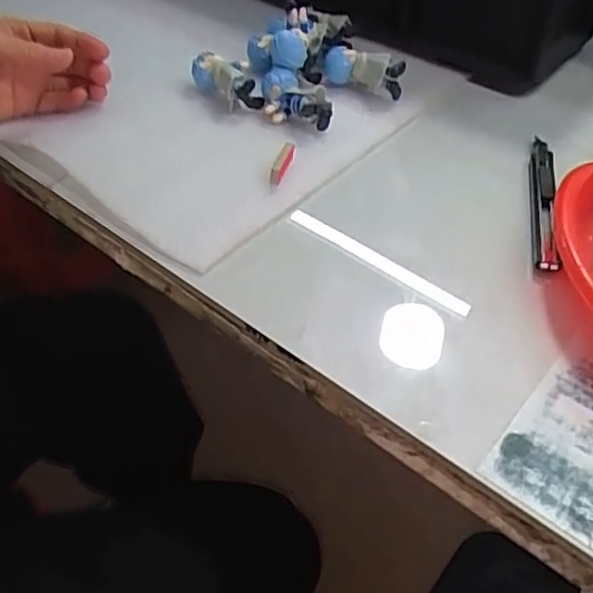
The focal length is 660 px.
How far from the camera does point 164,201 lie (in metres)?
0.42

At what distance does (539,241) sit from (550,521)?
0.18m

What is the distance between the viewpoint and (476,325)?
0.36 meters

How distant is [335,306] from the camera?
36.6 cm

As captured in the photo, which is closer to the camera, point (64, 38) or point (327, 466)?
point (64, 38)

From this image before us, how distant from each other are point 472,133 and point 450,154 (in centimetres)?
3.6

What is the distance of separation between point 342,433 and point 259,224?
1.796 feet

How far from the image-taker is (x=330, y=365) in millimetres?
340

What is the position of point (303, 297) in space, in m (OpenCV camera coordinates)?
(0.004, 0.001, 0.370)

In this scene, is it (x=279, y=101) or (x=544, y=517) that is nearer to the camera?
(x=544, y=517)

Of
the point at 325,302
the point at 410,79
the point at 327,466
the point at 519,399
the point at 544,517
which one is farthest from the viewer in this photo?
the point at 327,466

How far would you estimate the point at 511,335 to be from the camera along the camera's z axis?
358 millimetres

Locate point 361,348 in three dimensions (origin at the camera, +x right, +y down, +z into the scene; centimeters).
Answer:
(3.4, 2.7, 34.7)

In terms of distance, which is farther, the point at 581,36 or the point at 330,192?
the point at 581,36

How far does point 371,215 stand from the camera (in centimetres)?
41.7

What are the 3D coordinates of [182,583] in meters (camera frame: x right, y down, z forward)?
(-0.079, 0.197, 0.455)

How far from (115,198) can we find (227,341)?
510mm

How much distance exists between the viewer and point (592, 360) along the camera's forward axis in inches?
13.48

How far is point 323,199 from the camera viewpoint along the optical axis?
1.410 feet

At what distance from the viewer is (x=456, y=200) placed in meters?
0.43

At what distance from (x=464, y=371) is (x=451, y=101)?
0.866 feet

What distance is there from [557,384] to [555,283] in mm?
76

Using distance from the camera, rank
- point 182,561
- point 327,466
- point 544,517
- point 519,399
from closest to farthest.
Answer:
point 544,517 < point 519,399 < point 182,561 < point 327,466
